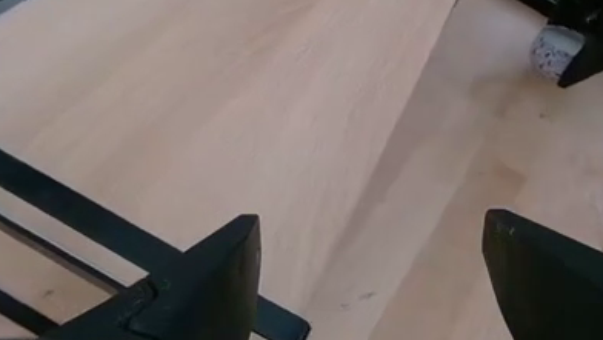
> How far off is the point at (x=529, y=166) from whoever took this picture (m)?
It's 0.464m away.
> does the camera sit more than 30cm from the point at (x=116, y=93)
Nope
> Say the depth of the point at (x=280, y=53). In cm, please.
Depth: 26.8cm.
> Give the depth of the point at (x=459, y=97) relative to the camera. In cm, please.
Around 50.0cm.
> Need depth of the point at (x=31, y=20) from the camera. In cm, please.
Close to 24.4cm.
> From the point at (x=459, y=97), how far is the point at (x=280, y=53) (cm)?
Estimated: 28.9cm.
